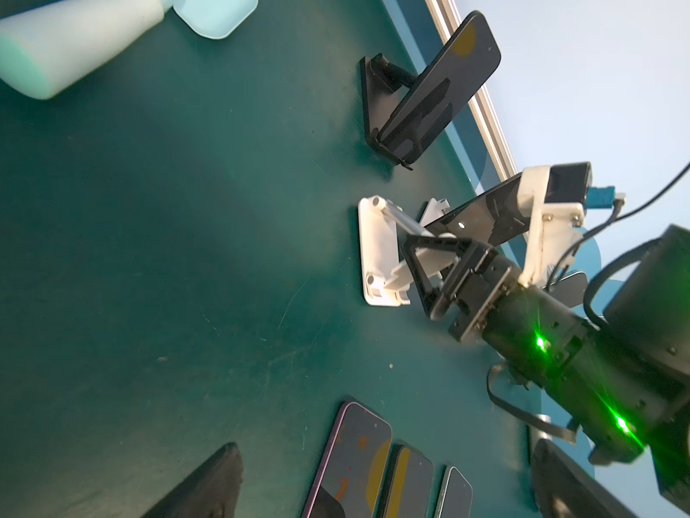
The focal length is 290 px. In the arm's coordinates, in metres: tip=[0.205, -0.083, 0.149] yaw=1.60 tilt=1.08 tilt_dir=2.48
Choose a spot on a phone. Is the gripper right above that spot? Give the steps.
Phone: pixel (343, 495)
Spot straight below the gripper: (209, 419)
Error right in the image ≈ 0.109 m
Error up in the image ≈ -0.064 m
Image right, in the arm's axes = (cos(yaw), sin(yaw)) = (cos(1.60), sin(1.60)) = (-0.029, 1.000)
Image up, in the arm's axes = (-sin(yaw), cos(yaw)) = (-1.000, -0.029)
Move = error right * image right + error up * image up = 0.109 * (-0.029, 1.000) + (-0.064) * (-1.000, -0.029) = (0.061, 0.111) m
Target = tip + move = (0.205, -0.083) + (0.061, 0.111) = (0.266, 0.028) m
Distance to move = sqrt(0.061^2 + 0.111^2) = 0.127 m
Lined up (within 0.02 m)? 0.127 >= 0.02, so no
